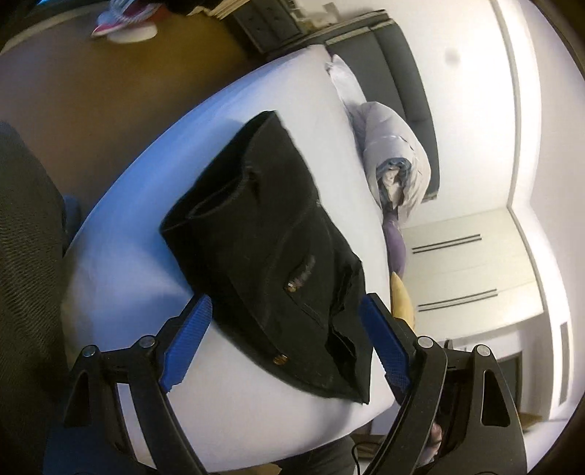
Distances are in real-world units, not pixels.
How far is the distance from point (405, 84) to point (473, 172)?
156.4 cm

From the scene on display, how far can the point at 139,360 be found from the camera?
0.060m

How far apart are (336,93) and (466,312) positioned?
307.3cm

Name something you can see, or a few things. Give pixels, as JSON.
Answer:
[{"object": "pants", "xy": [270, 237]}, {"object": "white table", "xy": [120, 285]}]

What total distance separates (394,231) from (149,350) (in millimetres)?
1426

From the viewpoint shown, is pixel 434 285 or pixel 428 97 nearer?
pixel 428 97

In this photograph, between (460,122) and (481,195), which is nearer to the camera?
(460,122)

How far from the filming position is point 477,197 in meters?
2.457

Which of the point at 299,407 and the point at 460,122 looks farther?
the point at 460,122

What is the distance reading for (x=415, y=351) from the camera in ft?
0.238

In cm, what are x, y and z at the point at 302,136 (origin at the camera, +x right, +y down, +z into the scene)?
(1.8, -19.1, 39.7)

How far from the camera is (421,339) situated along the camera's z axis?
76 mm

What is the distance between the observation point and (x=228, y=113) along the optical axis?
0.215 metres

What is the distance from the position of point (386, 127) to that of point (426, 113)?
1.262 metres

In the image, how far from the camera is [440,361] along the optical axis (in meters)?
0.063

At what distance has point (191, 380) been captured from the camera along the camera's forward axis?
10.8 cm

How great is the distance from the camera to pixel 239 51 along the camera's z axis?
1.212 metres

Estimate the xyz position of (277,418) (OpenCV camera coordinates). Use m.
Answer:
(-0.014, 0.173, 0.165)
